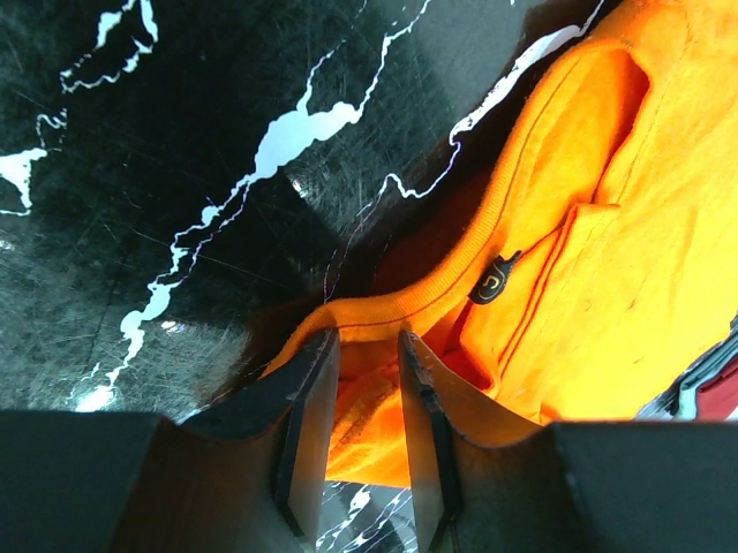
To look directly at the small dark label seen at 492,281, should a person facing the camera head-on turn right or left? left
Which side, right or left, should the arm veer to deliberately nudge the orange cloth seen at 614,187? right
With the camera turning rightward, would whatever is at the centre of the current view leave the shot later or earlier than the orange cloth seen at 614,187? earlier
